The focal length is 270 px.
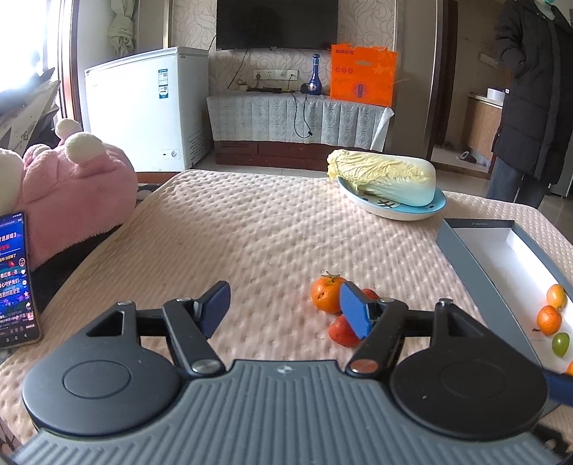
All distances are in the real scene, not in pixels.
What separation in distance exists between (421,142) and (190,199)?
83.13 inches

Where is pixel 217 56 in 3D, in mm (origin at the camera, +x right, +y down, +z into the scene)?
(-550, -1358, 1796)

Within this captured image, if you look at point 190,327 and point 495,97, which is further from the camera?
point 495,97

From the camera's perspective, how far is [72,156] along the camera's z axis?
10.27 inches

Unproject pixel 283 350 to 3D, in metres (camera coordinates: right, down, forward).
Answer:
(-0.002, 0.110, 0.216)

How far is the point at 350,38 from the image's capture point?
1.640 m

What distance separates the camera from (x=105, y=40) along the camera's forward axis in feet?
4.805

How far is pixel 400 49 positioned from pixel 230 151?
154.8 cm

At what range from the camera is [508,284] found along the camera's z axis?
0.886 ft

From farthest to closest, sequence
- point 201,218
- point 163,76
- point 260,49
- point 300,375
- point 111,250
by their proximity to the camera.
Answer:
point 260,49, point 163,76, point 201,218, point 111,250, point 300,375

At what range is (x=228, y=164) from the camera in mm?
1885

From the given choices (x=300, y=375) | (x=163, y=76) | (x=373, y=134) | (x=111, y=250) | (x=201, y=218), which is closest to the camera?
(x=300, y=375)

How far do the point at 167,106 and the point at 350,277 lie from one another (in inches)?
64.40

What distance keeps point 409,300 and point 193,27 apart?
93.99 inches

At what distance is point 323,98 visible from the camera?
1.582 m

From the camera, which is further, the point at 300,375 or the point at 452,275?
the point at 452,275

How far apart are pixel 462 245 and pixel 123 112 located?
1.955 meters

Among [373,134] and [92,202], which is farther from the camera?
[373,134]

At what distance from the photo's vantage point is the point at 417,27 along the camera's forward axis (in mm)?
1469

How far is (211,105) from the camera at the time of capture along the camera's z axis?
1652mm

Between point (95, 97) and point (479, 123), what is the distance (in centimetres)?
392.8

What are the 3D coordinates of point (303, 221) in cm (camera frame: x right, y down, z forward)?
(2.7, -0.4, 39.8)

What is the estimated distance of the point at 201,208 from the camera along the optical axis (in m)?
0.419
